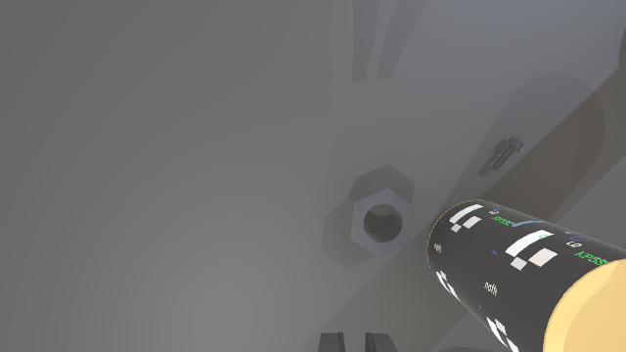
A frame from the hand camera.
How far does point (280, 231) lie from the point of view of this shot (mm)? Don't use digits.
Two hundred forty-nine millimetres
What's the distance from my viewpoint to the bolt @ (508, 152) (mm)? Don't use digits.
Two hundred forty-eight millimetres
i need the depth for point (344, 330)
(Unit: mm) Don't use digits.
Two hundred sixty-two millimetres
farther from camera: point (115, 66) or the can @ (531, 279)?
Point (115, 66)
Estimate how far from the lens point (259, 236) is. (Unit: mm) Don't use digits.
Two hundred forty-eight millimetres
How far from the bolt @ (508, 152) is the can @ (531, 279) (mm)? Don't use digits.
One hundred twelve millimetres
Tell me the distance from the viewpoint to point (110, 74). (Unit: mm) Don't use digits.
Two hundred twenty-seven millimetres
